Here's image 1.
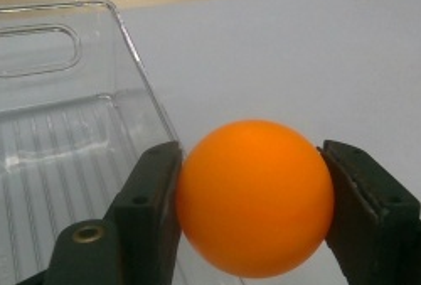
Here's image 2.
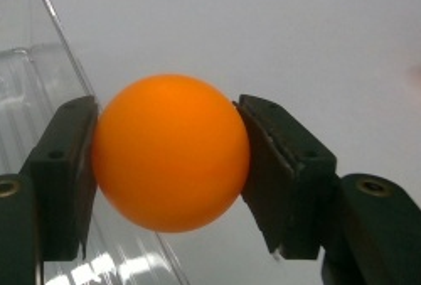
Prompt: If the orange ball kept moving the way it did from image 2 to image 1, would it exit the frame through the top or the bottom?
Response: The bottom.

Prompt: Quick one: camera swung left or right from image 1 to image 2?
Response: Right.

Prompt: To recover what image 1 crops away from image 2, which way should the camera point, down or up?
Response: Down.

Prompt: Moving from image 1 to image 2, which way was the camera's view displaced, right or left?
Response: Right.

